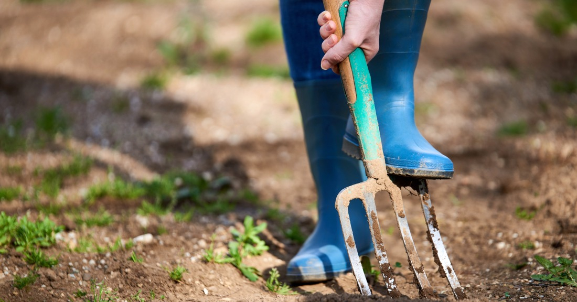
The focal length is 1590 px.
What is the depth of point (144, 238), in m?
3.15
